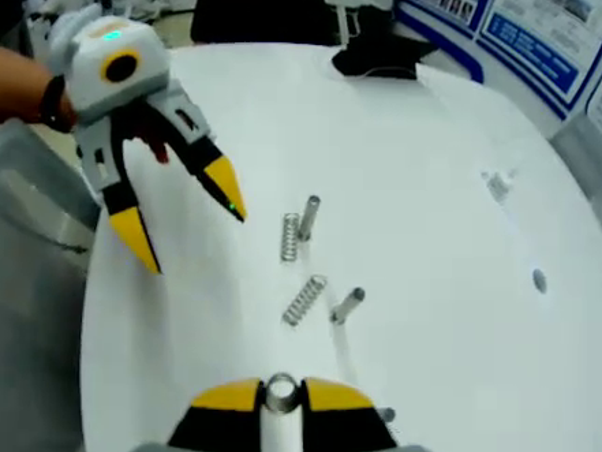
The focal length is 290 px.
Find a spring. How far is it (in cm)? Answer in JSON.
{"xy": [316, 283], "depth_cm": 26.7}
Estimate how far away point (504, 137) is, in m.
0.520
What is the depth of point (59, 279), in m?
0.264
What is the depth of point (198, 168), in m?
0.191
